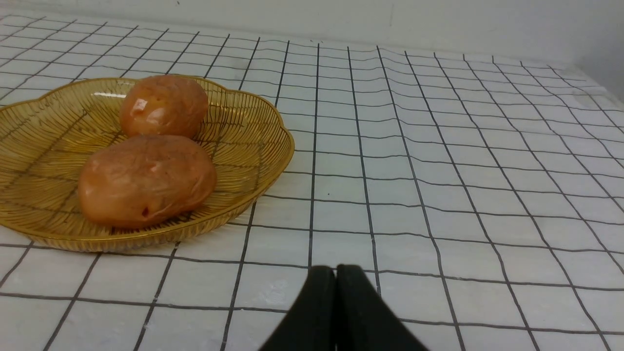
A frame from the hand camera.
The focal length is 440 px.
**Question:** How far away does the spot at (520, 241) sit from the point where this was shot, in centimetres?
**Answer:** 35.8cm

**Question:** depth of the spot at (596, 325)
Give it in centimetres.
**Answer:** 29.4cm

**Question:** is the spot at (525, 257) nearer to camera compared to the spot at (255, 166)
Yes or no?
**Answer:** yes

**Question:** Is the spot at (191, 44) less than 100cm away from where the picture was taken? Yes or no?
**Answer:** yes

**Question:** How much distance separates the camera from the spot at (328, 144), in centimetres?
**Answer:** 45.9cm

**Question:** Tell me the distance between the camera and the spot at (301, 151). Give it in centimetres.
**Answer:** 44.3cm

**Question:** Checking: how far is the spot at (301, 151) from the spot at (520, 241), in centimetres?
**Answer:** 21.5cm

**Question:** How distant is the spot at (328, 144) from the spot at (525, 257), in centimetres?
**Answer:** 21.4cm

